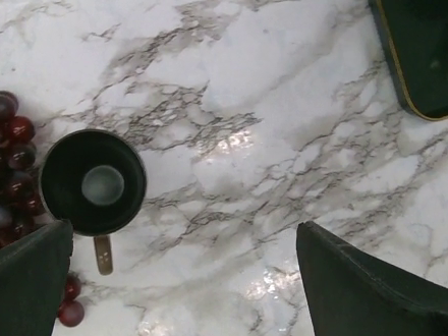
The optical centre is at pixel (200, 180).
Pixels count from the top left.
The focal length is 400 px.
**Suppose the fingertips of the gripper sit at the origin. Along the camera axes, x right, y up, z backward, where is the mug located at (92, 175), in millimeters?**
(-82, 22, -177)

